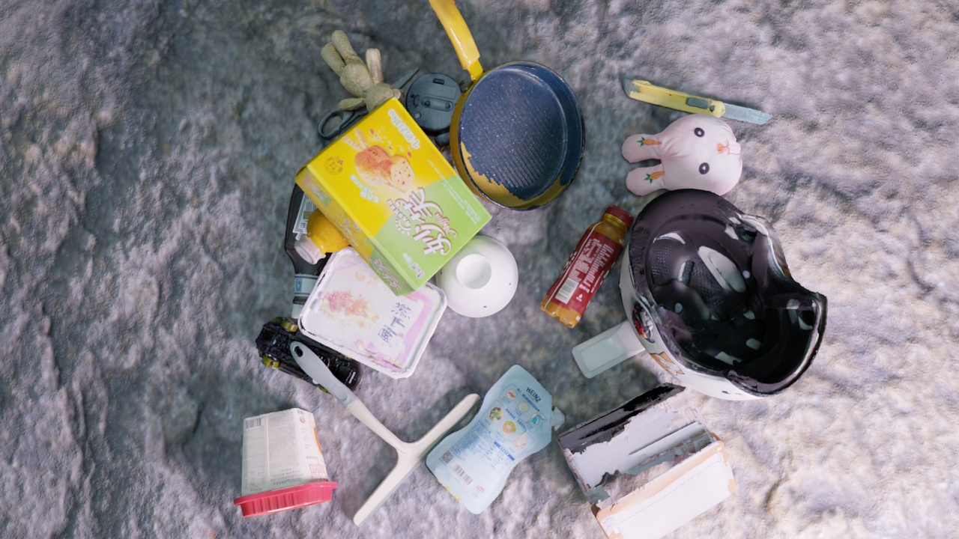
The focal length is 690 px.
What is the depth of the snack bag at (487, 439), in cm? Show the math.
Edge pixels: (546, 390), (447, 491)
Real size across the line of sight ≈ 19.3 cm
Size in pixels = √((546 - 447)² + (491 - 390)²) = 141 px
Depth = focal length × real size / size in pixels = 690 × 19.3 / 141 = 94.4 cm
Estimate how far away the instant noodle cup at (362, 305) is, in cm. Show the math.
Edge pixels: (315, 283), (429, 340)
Real size across the line of sight ≈ 17.5 cm
Size in pixels = √((429 - 315)² + (340 - 283)²) = 127 px
Depth = focal length × real size / size in pixels = 690 × 17.5 / 127 = 95.1 cm
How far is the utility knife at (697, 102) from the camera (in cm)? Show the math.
Edge pixels: (621, 84), (767, 122)
Real size across the line of sight ≈ 21.6 cm
Size in pixels = √((767 - 621)² + (122 - 84)²) = 151 px
Depth = focal length × real size / size in pixels = 690 × 21.6 / 151 = 98.7 cm
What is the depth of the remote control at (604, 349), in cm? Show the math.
Edge pixels: (577, 364), (636, 334)
Real size across the line of sight ≈ 9.2 cm
Size in pixels = √((636 - 577)² + (364 - 334)²) = 66 px
Depth = focal length × real size / size in pixels = 690 × 9.2 / 66 = 96.2 cm
